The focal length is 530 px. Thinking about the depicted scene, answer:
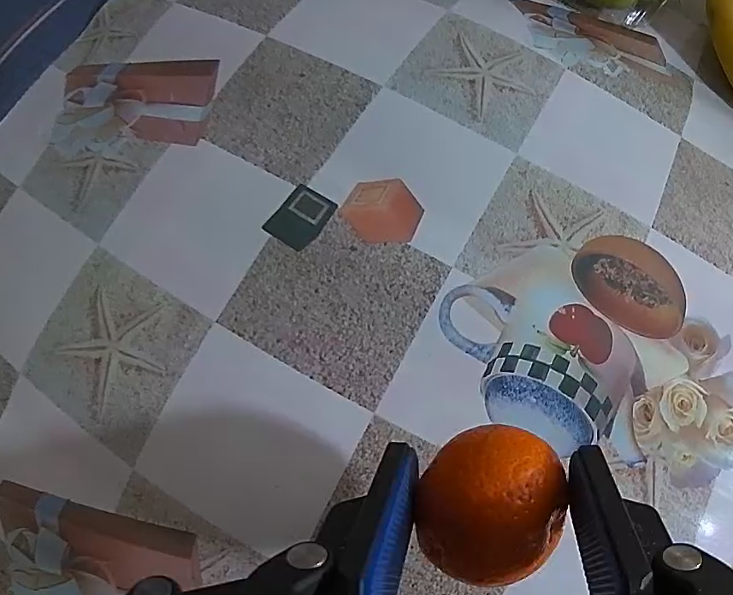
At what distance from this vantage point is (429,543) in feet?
0.359

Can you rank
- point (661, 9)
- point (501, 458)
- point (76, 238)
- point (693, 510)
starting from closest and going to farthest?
point (501, 458) < point (693, 510) < point (76, 238) < point (661, 9)

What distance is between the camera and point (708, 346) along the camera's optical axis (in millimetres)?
183

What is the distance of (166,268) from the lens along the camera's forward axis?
195mm

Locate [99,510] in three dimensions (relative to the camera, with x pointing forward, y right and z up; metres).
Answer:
(0.163, -0.101, -0.074)

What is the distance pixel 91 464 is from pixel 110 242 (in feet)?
0.284

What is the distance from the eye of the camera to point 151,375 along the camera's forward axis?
0.181 m

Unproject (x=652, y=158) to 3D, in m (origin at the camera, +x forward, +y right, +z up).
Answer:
(0.212, 0.129, 0.067)

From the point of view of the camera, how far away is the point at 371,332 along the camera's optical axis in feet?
0.611

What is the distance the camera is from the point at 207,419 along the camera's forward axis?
0.175m

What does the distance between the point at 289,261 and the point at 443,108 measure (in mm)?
94

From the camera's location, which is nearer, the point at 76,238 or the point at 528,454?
the point at 528,454

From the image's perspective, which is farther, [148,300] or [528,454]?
[148,300]

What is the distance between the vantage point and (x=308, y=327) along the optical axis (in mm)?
187

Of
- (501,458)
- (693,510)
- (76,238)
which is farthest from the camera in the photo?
(76,238)

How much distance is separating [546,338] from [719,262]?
0.095 meters

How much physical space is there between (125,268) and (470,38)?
0.188 meters

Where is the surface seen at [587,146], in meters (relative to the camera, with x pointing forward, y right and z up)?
(0.213, 0.096, 0.069)

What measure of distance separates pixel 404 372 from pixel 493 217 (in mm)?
72

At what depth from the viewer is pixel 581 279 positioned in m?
0.193

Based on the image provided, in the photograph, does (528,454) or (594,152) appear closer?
(528,454)

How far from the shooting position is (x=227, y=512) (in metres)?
0.164

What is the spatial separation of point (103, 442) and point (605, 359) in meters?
0.191
